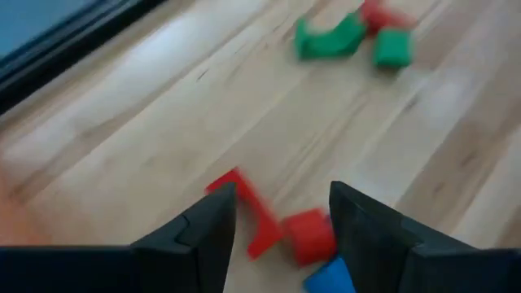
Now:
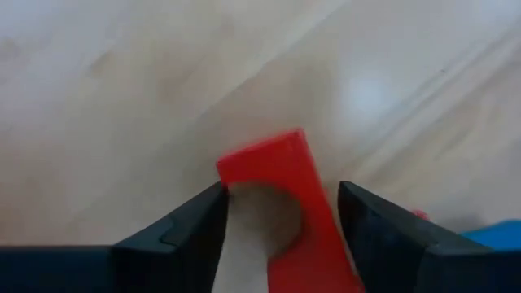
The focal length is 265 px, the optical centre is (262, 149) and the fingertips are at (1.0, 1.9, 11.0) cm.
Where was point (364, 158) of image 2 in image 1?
[279, 189]
